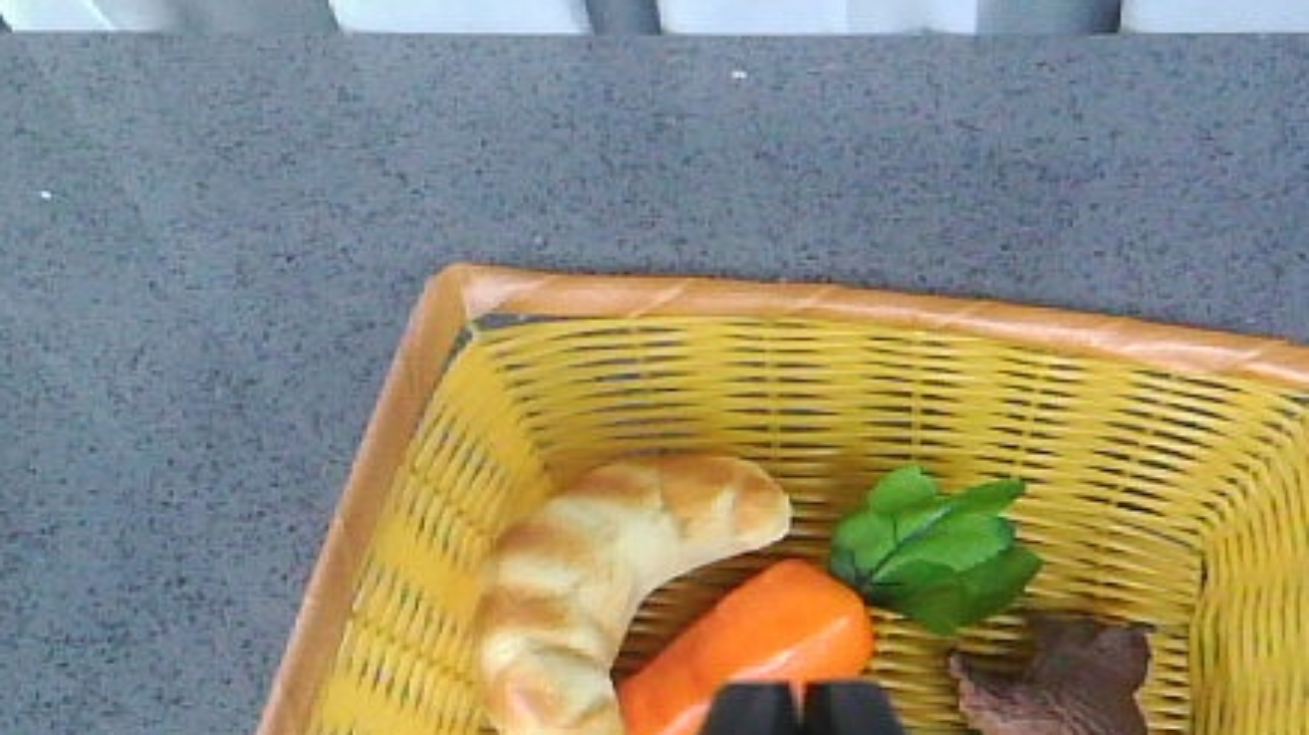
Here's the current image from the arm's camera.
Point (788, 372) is 46 mm above the table.
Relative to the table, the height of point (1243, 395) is 53 mm.
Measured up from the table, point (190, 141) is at 0 mm.
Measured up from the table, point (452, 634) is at 31 mm.
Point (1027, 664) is 18 mm above the table.
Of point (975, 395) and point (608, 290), point (975, 395) is lower.
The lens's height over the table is 441 mm.
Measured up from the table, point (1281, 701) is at 40 mm.
